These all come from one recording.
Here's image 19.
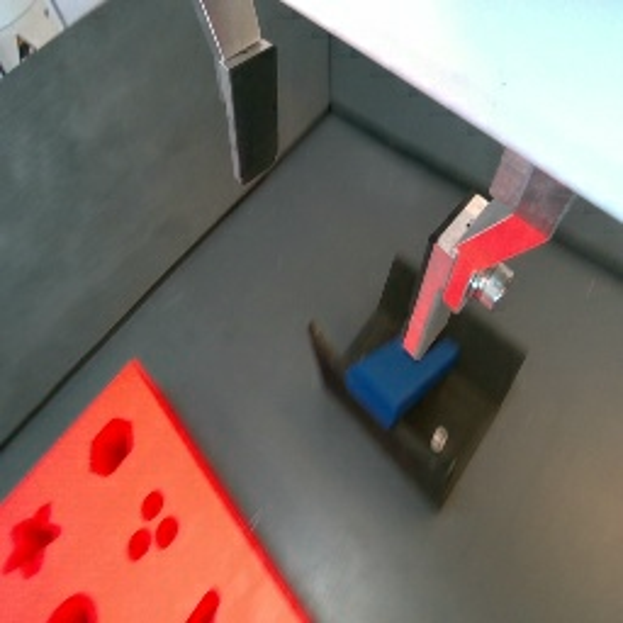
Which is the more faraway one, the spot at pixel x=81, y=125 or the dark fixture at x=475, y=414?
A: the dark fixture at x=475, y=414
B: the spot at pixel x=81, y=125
B
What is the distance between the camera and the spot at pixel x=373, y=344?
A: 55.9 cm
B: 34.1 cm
B
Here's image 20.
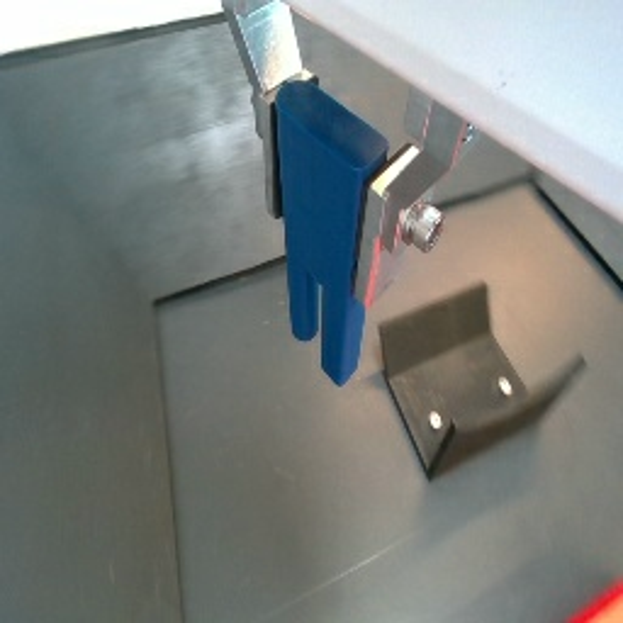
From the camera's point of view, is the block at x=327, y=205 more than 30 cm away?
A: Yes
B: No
B
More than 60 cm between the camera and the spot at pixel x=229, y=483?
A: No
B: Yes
A
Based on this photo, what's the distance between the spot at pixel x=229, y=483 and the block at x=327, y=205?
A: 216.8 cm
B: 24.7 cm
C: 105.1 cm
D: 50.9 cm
B
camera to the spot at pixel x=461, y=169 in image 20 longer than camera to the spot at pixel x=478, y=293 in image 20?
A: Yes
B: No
A
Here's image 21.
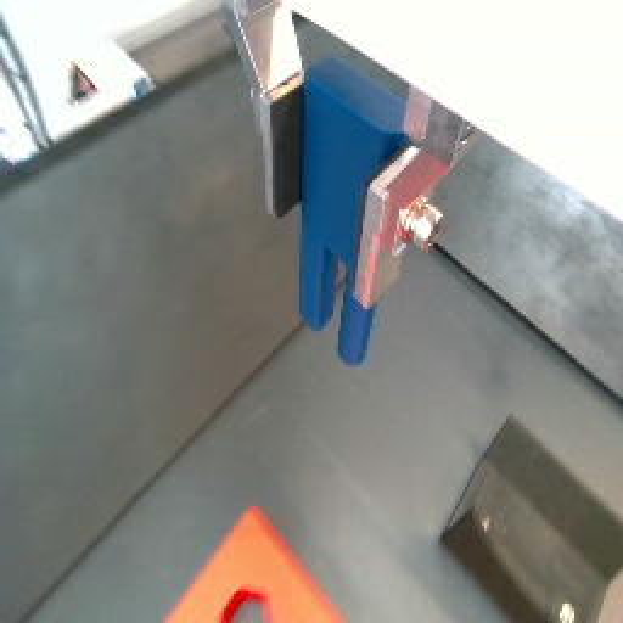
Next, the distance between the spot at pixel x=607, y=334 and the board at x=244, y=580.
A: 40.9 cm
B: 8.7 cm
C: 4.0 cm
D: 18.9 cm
A
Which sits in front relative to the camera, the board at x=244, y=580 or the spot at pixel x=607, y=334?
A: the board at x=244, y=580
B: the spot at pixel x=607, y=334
A
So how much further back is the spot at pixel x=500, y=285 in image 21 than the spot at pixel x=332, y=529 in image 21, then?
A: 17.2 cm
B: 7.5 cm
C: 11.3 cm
C
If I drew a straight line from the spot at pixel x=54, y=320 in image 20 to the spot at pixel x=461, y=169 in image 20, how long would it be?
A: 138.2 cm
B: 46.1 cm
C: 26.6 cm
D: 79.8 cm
B
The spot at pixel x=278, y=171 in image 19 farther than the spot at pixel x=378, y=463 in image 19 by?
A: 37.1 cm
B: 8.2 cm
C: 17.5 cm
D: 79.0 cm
C
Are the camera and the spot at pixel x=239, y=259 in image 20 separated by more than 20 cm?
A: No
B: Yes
B
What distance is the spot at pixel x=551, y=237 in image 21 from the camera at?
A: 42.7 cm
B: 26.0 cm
A
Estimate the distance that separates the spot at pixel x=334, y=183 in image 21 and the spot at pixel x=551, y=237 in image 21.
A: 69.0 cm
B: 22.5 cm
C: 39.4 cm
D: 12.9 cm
C
